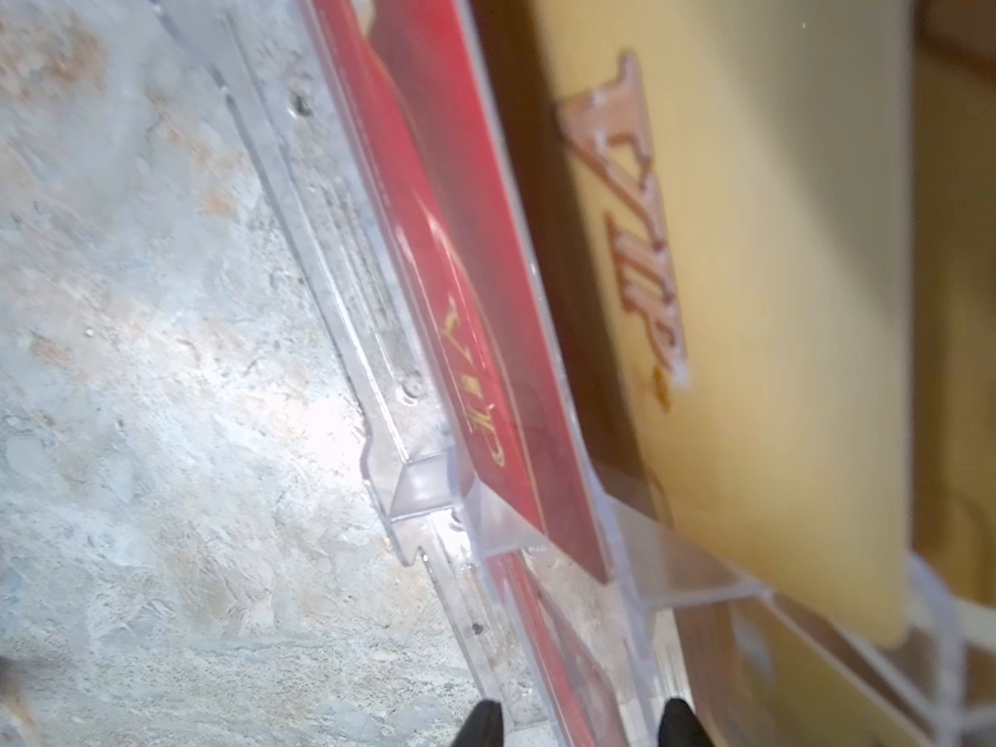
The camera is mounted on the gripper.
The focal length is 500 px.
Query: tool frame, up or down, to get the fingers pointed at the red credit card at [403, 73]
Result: Up.
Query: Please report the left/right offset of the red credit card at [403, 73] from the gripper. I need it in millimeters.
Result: Left: 19mm.
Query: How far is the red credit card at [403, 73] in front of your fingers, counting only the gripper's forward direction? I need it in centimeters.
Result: 1.1cm.
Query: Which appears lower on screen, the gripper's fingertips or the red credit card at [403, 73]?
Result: The gripper's fingertips.
